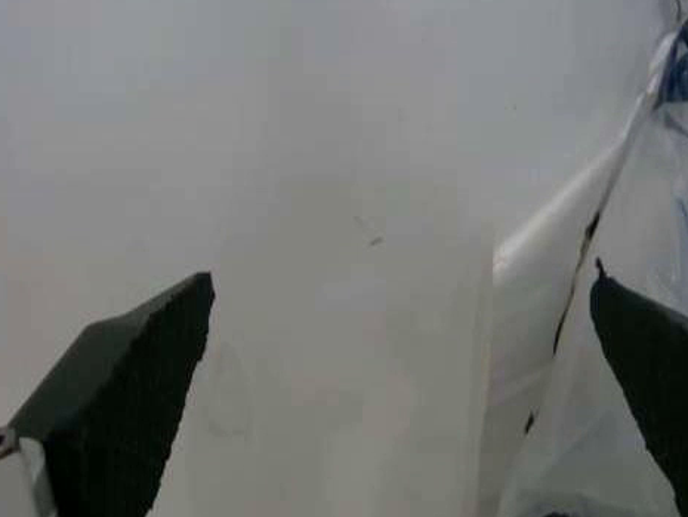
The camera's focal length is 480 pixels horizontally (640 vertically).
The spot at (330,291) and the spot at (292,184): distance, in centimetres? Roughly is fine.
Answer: about 9 cm
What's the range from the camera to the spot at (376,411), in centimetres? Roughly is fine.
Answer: about 52 cm
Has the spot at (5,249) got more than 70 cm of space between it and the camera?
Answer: no
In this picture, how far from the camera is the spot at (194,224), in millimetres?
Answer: about 446 mm
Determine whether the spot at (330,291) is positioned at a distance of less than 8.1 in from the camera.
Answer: no
